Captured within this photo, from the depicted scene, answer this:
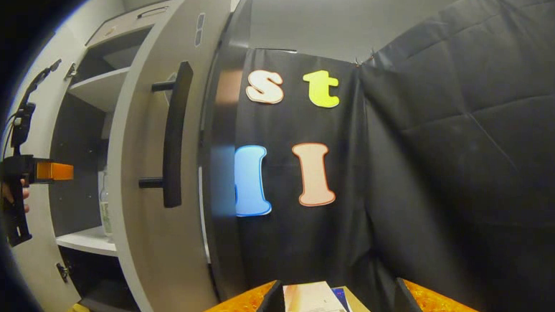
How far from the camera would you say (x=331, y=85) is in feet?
3.909

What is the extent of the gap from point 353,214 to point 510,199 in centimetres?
69.6

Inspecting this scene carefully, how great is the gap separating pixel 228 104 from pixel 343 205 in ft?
2.356

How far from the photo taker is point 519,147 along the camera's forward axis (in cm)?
35.1

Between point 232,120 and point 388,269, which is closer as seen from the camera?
point 232,120

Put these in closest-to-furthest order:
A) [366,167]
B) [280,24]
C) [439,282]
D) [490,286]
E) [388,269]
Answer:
[490,286] < [439,282] < [388,269] < [366,167] < [280,24]

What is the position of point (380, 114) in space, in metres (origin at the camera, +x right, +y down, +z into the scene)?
(0.472, -0.237, 0.985)

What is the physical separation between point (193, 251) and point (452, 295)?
2.635 feet

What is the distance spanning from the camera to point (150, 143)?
201 mm

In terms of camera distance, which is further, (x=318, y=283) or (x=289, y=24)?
(x=289, y=24)

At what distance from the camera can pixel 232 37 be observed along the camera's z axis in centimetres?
47.3

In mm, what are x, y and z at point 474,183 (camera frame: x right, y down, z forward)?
(582, 73, 490)

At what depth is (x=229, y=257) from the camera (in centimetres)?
49.2

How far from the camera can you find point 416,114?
0.762 meters

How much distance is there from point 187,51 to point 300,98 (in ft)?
2.943

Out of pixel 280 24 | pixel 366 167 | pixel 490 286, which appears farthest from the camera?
pixel 280 24

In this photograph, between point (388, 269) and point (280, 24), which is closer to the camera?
point (388, 269)

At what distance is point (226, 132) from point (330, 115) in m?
0.697

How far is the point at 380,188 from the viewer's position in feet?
2.932

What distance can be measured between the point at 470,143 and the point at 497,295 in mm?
575

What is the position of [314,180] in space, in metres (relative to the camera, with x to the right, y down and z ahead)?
(0.161, 0.121, 0.981)

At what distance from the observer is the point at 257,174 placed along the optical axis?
862 millimetres

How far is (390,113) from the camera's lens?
916 millimetres
